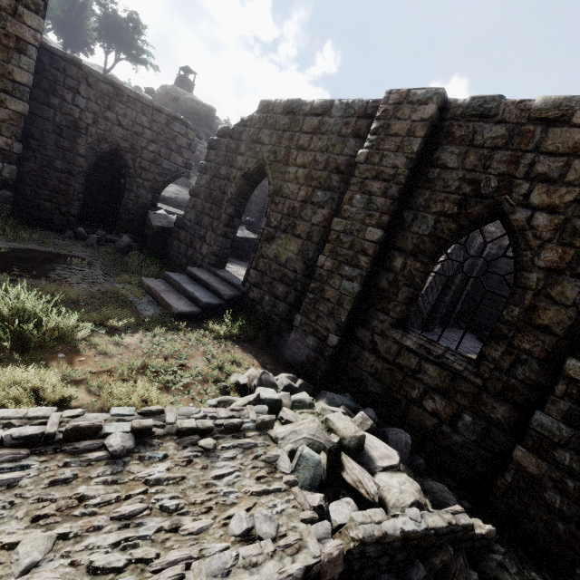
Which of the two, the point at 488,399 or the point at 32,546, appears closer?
the point at 32,546

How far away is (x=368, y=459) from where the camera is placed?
4.36 metres

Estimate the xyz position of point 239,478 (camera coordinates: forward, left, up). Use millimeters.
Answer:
(3238, 562, -2100)

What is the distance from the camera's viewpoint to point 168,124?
1289cm

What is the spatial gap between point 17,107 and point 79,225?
549cm

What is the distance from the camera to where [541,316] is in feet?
16.3

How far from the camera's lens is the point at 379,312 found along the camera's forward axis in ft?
22.0

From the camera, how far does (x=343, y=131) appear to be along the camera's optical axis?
7.61 m

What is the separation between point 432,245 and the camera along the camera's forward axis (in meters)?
6.12

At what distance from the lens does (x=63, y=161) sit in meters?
11.2

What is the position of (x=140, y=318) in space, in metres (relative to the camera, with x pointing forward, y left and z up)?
(7.17, 3.71, -0.71)

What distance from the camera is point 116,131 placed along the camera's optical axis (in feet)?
38.9

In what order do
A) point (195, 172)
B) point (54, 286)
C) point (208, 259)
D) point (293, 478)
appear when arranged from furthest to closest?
point (195, 172), point (208, 259), point (54, 286), point (293, 478)

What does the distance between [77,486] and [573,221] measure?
24.6ft

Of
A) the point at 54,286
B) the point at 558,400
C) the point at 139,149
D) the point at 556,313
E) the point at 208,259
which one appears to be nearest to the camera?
the point at 558,400

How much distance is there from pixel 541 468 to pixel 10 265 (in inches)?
470

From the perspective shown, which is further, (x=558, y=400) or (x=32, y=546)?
(x=558, y=400)

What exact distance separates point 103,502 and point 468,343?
1855 cm

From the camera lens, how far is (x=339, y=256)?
7031mm

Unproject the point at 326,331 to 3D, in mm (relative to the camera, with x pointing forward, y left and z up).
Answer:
(7102, -899, -1010)

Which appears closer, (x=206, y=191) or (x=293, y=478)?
(x=293, y=478)

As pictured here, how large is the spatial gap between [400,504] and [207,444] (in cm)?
255

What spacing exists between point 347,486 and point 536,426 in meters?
3.24
